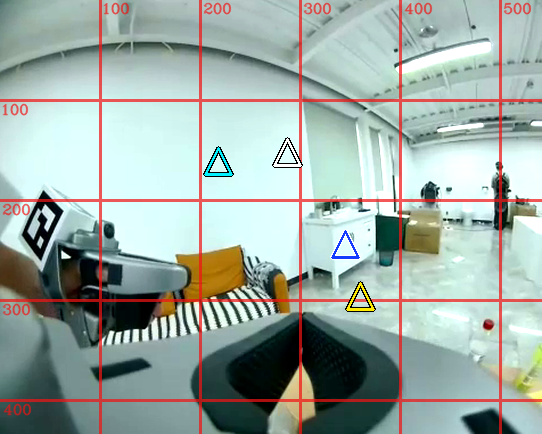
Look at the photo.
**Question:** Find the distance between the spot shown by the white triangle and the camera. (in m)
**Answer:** 1.97

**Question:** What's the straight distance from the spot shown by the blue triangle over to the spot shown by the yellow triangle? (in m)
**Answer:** 0.60

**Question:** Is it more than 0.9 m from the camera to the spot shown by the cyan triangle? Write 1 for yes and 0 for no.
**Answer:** 1

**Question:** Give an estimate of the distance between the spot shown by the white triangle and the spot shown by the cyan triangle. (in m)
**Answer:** 0.82

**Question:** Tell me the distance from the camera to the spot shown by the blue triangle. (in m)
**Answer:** 1.78

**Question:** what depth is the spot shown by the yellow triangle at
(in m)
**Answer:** 1.47

